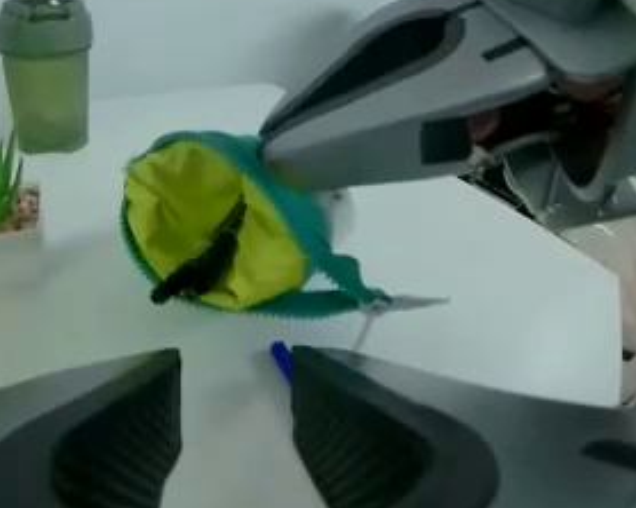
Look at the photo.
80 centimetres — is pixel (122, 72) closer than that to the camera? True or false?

True

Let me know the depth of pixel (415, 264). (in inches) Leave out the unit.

11.2

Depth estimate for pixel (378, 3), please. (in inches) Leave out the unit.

30.9

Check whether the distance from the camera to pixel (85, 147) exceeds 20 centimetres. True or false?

True

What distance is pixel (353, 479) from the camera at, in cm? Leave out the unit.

8.5

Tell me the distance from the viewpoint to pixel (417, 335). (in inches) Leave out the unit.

9.0

